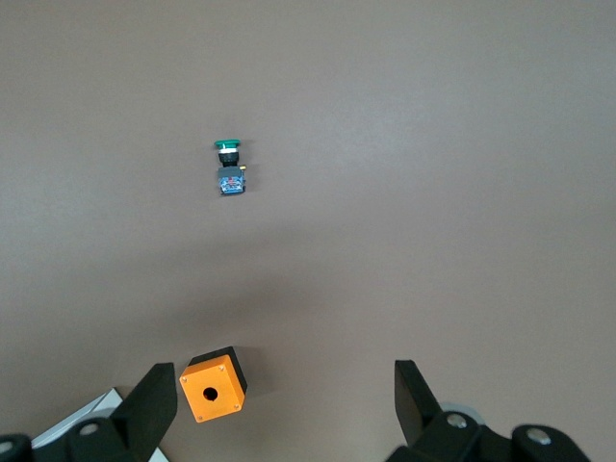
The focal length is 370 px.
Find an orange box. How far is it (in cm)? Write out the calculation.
Pixel: (215, 385)
Opposite edges: (202, 355), (225, 414)
Apparent span = sqrt((225 - 202)**2 + (414 - 355)**2) = 63 px
Physical span ~ 9.6 cm
Distance from the camera = focal length * physical span / apparent span = 370 * 9.6 / 63 = 56.4 cm
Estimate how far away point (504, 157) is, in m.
0.563
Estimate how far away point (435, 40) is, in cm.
53.9
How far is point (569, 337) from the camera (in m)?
0.604
